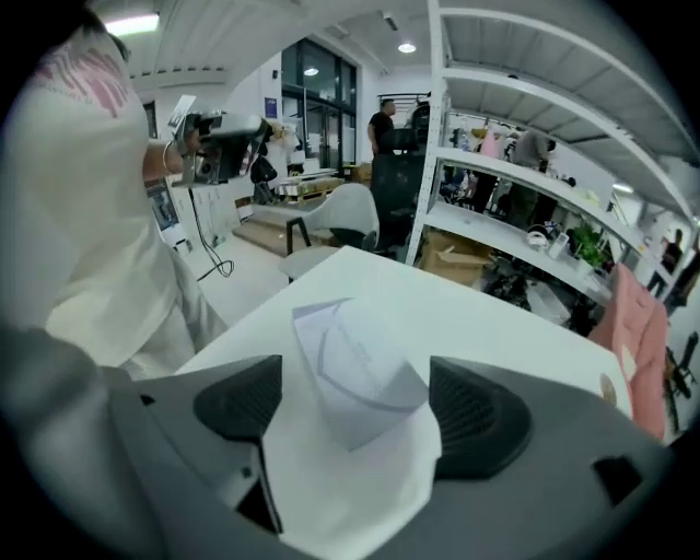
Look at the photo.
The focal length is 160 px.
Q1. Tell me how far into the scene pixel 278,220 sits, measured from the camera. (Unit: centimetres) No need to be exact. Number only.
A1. 218

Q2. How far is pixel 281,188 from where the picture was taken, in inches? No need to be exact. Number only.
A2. 101

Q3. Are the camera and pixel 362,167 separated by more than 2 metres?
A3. yes

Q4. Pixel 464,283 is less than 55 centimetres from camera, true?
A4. no

